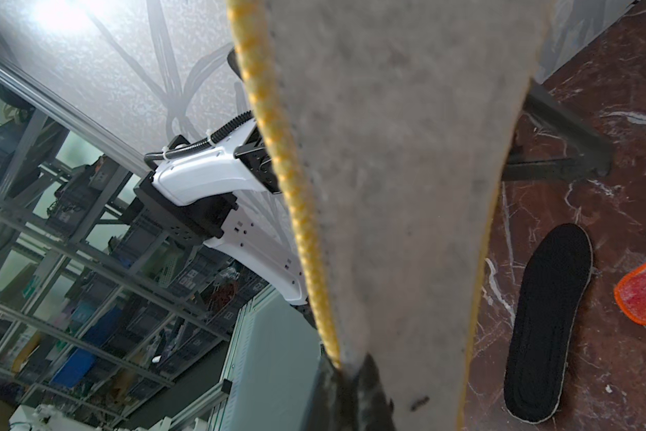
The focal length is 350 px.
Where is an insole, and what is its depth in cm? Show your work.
Location: (557, 268)
Endpoints: (521, 419), (569, 223)
Size in the image = sqrt((569 - 521)^2 + (419 - 223)^2) = 202 px
True size: about 23.4 cm
Depth = focal length * true size / size in the image = 350 * 23.4 / 202 = 40.5 cm
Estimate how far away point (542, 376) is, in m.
0.392
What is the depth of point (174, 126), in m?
0.845
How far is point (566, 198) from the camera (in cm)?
50.5
